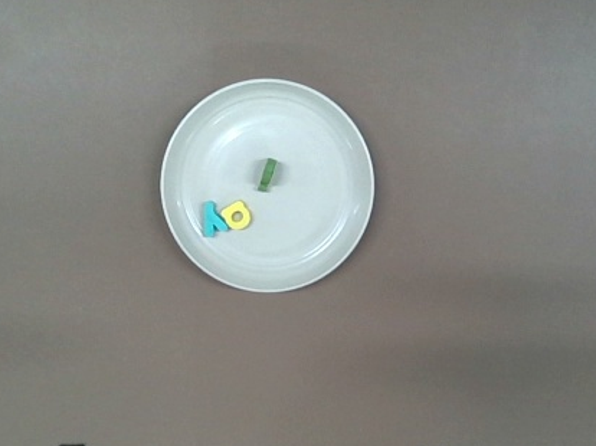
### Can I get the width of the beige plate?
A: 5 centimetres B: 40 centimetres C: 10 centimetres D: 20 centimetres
D

